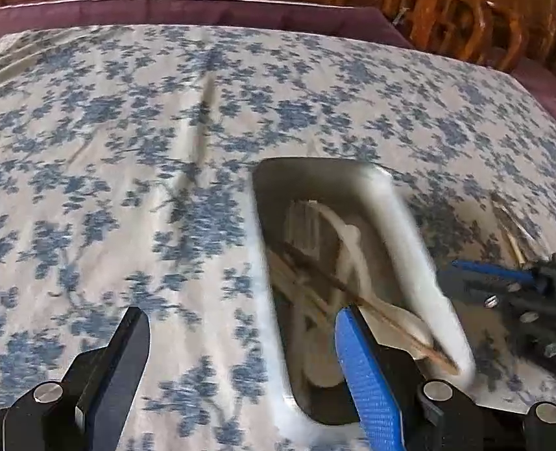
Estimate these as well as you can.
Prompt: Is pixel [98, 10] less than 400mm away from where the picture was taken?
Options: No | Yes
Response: No

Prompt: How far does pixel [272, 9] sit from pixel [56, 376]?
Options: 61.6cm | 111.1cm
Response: 111.1cm

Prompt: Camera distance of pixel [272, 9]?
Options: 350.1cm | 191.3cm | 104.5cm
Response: 104.5cm

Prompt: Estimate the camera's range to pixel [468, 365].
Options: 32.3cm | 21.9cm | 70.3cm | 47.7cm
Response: 21.9cm

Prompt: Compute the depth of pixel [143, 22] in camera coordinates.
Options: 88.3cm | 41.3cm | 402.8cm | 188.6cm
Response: 88.3cm

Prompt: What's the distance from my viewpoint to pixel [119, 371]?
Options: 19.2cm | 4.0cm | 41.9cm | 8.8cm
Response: 8.8cm

